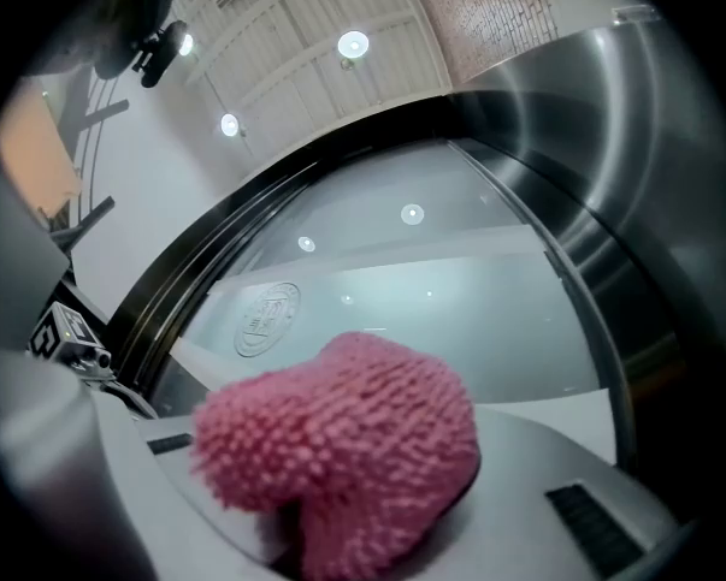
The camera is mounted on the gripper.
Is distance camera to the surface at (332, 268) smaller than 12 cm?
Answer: No.
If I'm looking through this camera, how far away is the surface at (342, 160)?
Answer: Around 102.7 cm.
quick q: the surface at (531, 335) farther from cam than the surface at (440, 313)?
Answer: No.
